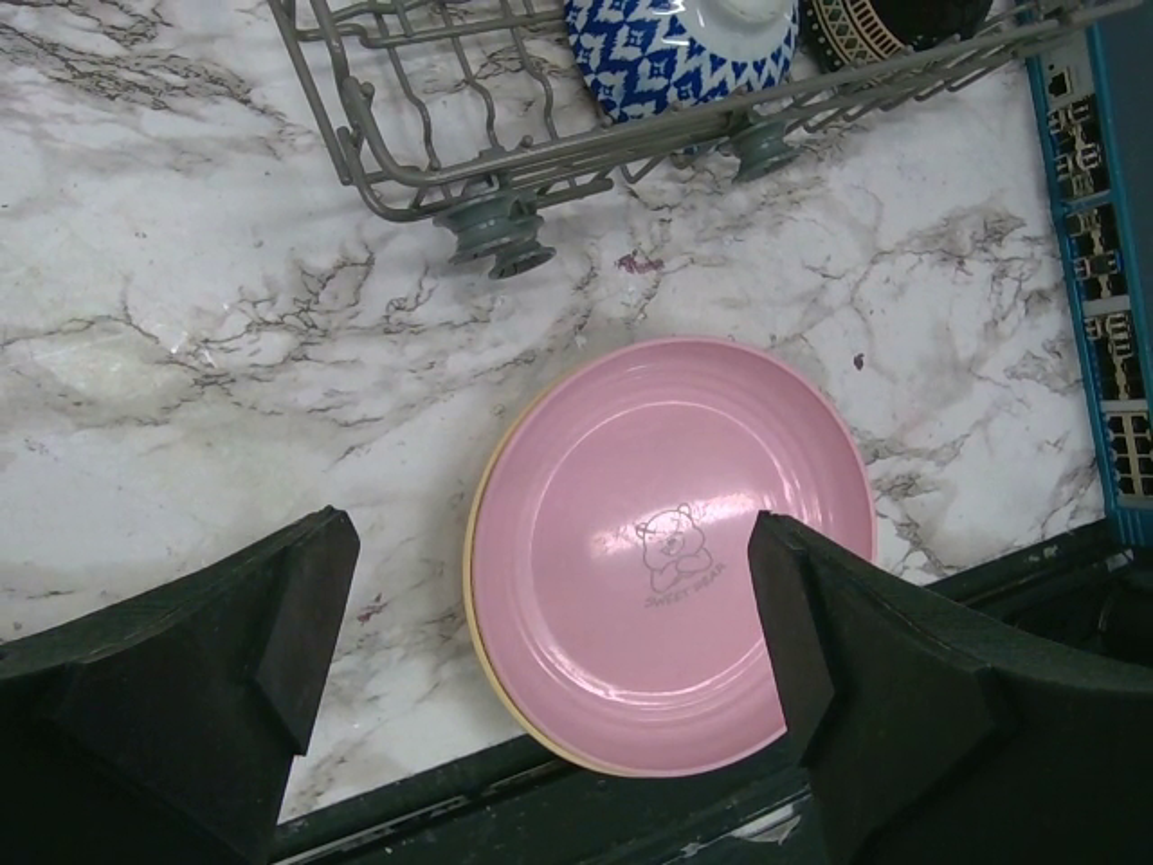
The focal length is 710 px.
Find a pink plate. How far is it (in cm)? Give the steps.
Position in the image: (615, 604)
Opposite edges: (561, 752), (762, 353)
Span in pixels = √((762 - 561)² + (752 - 353)²) = 447 px
Physical span ≈ 19.9 cm
Depth = focal length · physical span / span in pixels = 710 · 19.9 / 447 = 31.6 cm
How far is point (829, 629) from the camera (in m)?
0.110
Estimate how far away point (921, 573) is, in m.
0.422
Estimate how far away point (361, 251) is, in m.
0.299
